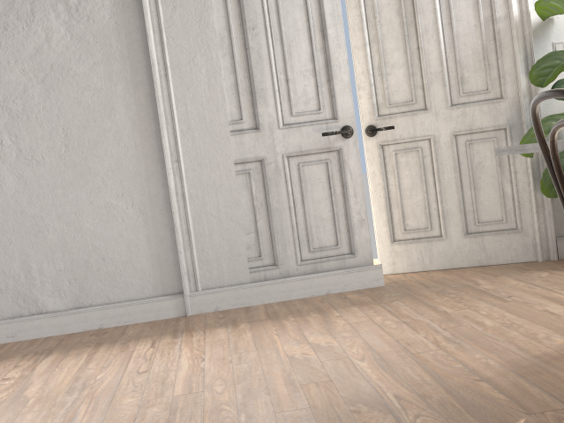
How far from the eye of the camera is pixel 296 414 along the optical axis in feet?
8.43

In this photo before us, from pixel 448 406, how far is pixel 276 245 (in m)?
2.53

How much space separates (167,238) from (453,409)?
8.92 ft

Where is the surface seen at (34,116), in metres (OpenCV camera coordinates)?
(-1.47, -0.57, 4.69)

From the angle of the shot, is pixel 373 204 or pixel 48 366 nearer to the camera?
pixel 48 366

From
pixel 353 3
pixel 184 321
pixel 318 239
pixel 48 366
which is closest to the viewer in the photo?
pixel 48 366

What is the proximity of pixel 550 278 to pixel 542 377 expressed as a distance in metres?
1.90

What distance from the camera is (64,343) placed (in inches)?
175

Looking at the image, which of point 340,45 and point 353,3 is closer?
point 340,45

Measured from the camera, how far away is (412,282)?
489 cm

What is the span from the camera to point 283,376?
3.07 meters

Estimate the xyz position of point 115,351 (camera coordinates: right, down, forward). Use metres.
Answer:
(-0.85, 0.71, 4.00)

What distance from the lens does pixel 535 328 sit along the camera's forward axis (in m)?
3.27

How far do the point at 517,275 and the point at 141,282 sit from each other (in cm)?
226

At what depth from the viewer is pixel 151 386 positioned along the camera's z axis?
10.5 ft

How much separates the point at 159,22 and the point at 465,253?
8.04ft

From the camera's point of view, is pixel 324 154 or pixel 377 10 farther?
pixel 377 10

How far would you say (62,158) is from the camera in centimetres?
471

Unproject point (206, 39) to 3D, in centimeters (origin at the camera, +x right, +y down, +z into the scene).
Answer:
(-45, -104, 476)

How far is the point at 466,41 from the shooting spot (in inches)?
199

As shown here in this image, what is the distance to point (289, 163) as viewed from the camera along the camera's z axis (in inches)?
192

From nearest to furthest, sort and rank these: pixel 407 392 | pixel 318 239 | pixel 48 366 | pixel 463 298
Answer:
pixel 407 392, pixel 48 366, pixel 463 298, pixel 318 239

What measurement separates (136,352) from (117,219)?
111 cm
